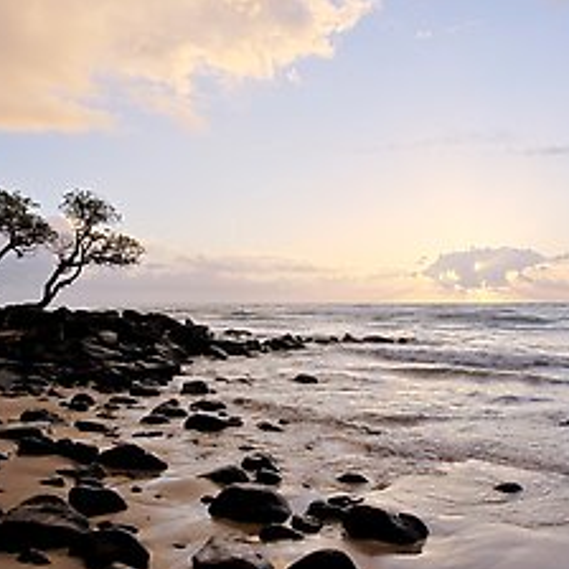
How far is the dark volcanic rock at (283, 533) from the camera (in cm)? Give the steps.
Endpoints: (258, 536), (301, 534)
Physical size ≈ 34.1 cm
Size in the image = √((301 - 258)² + (536 - 534)²) = 43 px
Focal length ≈ 620 px
Depth = focal length × physical size / size in the image = 620 × 34.1 / 43 = 491.7 cm
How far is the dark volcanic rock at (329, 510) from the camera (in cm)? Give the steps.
Endpoints: (304, 512), (347, 508)
Physical size ≈ 37.6 cm
Size in the image = √((347 - 304)² + (512 - 508)²) = 43 px
Depth = focal length × physical size / size in the image = 620 × 37.6 / 43 = 542.1 cm
